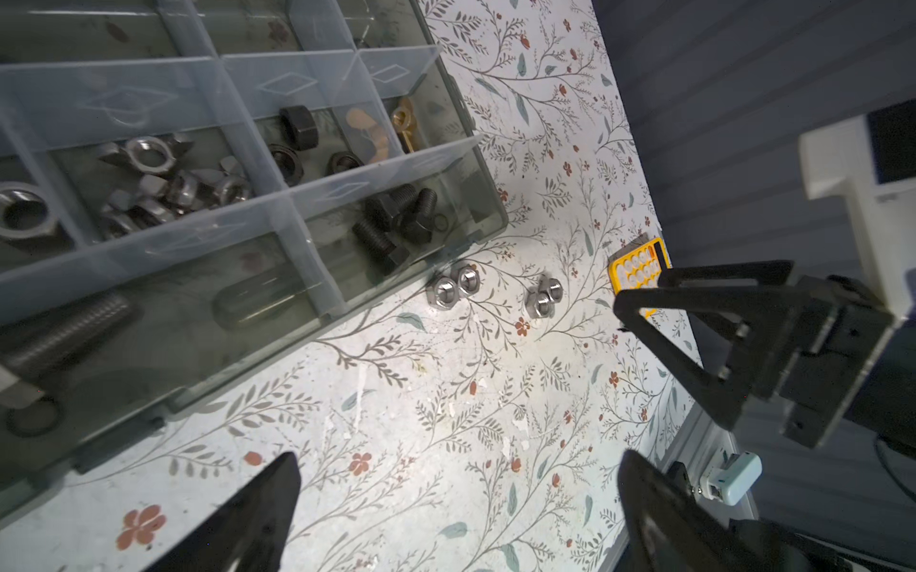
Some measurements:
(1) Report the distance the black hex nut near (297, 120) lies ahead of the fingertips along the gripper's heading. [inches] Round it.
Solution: ~6 in
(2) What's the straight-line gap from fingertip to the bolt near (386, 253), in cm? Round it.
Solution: ~16 cm
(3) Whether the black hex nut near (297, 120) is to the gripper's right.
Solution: no
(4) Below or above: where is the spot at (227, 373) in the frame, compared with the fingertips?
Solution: above
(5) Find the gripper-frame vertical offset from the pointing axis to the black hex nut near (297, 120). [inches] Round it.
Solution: up: 3 in
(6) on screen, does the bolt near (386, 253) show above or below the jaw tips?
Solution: above
